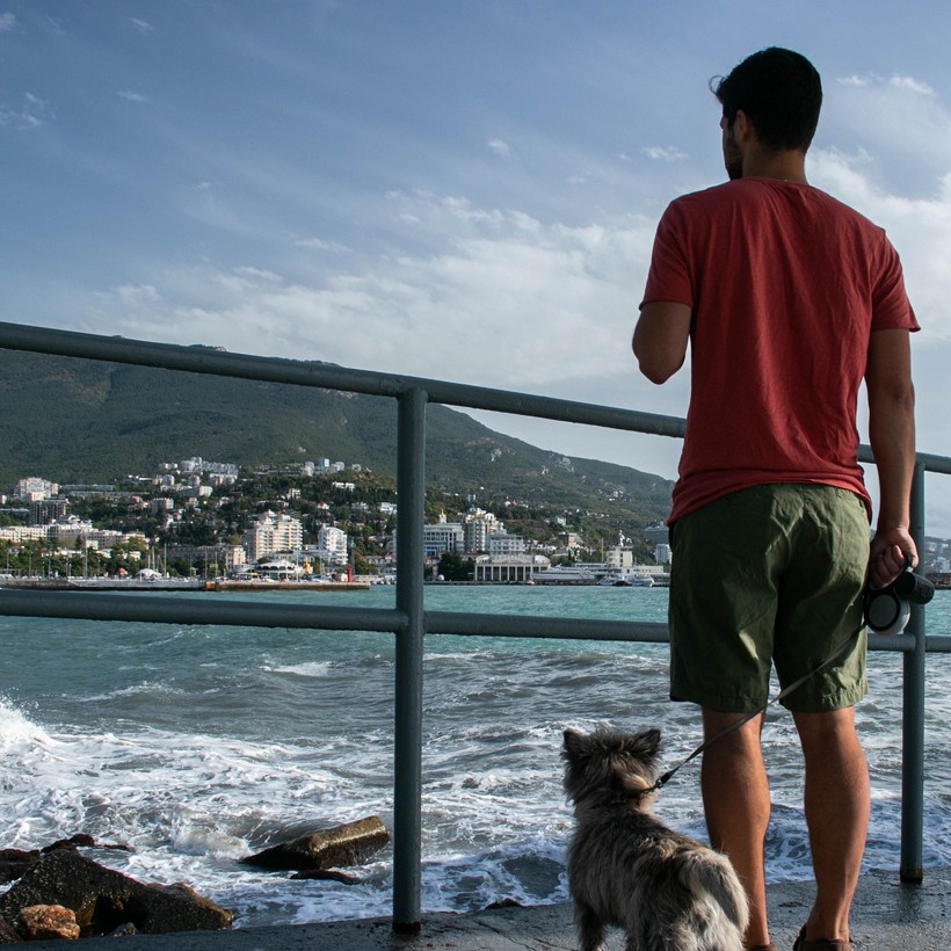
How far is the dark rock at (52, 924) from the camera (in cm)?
405.5
